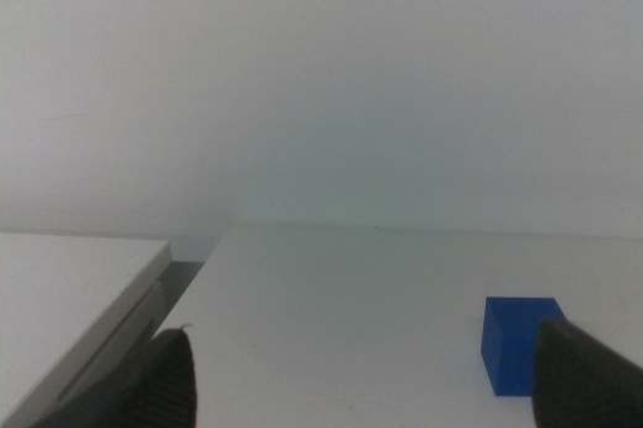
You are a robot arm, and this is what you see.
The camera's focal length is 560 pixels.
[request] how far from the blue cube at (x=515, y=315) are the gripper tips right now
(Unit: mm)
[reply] 308 mm
